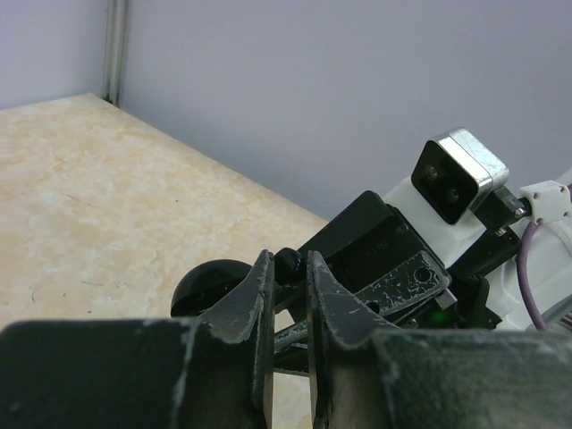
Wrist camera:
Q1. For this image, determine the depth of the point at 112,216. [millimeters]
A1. 492 millimeters.

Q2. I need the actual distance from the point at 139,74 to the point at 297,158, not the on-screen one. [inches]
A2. 15.5 inches.

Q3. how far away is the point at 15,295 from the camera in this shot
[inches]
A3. 14.1 inches.

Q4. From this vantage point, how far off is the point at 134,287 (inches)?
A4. 16.5 inches.

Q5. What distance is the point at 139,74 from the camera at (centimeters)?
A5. 75.4 centimeters.

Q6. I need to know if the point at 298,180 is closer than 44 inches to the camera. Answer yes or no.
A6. Yes.

